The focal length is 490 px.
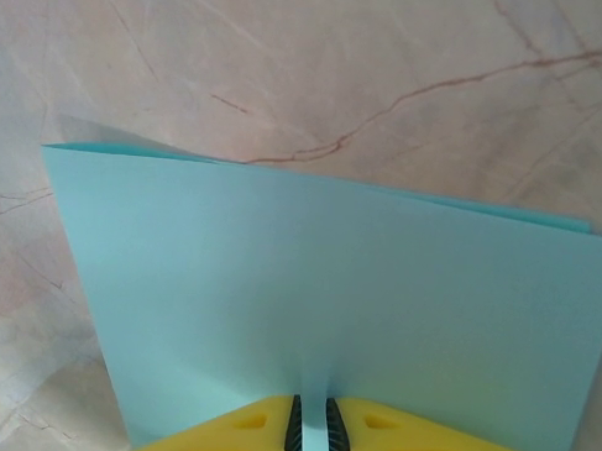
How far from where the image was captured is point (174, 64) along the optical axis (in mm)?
76

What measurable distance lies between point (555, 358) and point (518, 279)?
0.013 m

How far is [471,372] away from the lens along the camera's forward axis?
2.78 inches

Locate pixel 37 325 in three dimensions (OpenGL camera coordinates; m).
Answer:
(-0.078, -0.030, -0.144)

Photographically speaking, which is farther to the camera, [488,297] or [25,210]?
[25,210]

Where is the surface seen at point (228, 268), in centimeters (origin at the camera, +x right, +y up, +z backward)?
(-1.3, -0.8, -8.7)

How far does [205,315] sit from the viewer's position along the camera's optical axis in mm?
96

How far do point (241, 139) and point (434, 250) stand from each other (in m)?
0.033

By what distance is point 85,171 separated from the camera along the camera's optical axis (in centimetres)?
9.6

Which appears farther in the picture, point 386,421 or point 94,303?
point 94,303

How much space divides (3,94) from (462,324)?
101 millimetres

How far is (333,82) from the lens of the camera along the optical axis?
0.064m

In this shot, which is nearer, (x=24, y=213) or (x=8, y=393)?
(x=24, y=213)

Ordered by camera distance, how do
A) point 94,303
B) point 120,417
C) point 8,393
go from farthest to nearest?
point 8,393
point 120,417
point 94,303

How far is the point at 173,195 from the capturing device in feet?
0.282

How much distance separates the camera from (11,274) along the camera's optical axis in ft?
0.453

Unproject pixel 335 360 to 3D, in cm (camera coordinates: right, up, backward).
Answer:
(0.6, -2.3, -8.4)

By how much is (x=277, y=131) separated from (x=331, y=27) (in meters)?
0.017

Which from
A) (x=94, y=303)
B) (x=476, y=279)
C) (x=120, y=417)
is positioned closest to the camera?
(x=476, y=279)

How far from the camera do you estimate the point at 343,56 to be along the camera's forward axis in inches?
2.42

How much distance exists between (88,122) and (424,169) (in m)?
0.065

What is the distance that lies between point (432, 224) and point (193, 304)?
0.172 ft

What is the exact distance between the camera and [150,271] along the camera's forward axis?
3.88 inches
